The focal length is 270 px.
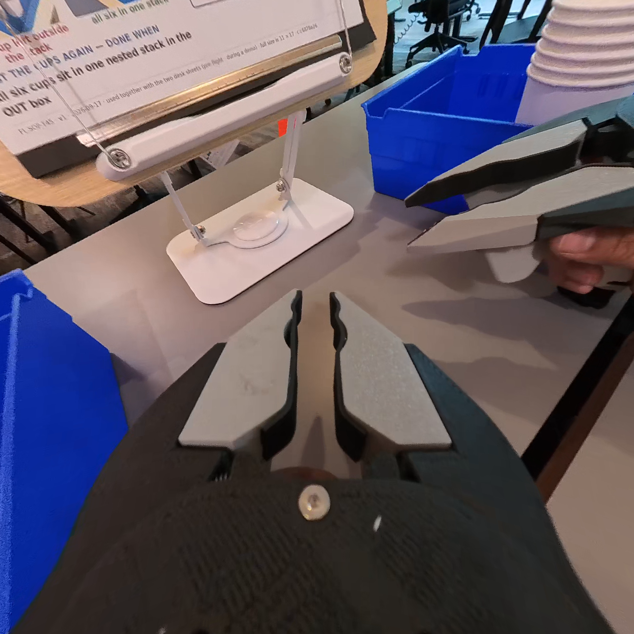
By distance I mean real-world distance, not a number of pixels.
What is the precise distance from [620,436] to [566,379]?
0.133 ft

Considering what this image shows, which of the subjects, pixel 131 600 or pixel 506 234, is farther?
pixel 506 234

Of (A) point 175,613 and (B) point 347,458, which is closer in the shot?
(A) point 175,613

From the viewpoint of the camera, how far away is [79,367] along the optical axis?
0.207 m

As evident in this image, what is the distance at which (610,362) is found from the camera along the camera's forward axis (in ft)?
0.642

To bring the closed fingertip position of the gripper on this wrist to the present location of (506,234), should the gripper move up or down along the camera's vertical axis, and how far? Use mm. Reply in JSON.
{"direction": "up", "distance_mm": 29}

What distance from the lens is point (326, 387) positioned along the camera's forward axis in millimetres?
218

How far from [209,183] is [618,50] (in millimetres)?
495

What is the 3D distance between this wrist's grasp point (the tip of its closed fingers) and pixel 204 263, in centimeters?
23.5

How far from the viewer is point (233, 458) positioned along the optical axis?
0.062 meters

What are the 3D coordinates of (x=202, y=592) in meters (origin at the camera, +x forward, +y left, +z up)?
(0.040, 0.017, -0.041)

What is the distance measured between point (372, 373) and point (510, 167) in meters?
0.173

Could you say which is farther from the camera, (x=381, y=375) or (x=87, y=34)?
(x=87, y=34)

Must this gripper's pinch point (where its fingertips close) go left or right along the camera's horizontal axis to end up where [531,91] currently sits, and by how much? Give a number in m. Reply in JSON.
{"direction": "right", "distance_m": 0.198}

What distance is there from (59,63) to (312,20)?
18.0 cm

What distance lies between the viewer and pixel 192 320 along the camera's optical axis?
0.285 m

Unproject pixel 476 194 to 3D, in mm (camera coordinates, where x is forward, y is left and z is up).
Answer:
(189, -114, 87)

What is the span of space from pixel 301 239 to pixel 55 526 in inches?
11.81

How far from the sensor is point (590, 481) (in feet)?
0.517

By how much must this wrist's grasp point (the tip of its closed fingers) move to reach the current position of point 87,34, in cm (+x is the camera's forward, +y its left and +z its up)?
(0.6, 13.6, 15.3)

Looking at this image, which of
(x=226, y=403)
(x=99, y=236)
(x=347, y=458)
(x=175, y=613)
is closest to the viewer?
(x=175, y=613)

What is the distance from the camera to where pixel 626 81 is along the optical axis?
20.6cm

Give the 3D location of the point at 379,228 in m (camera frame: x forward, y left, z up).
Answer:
(0.325, -0.076, 0.109)

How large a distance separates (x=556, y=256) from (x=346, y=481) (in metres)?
0.217

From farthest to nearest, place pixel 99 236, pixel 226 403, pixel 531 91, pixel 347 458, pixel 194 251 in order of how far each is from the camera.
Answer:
pixel 99 236 → pixel 194 251 → pixel 531 91 → pixel 347 458 → pixel 226 403

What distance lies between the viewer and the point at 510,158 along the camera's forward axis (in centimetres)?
16.2

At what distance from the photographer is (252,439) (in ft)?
0.214
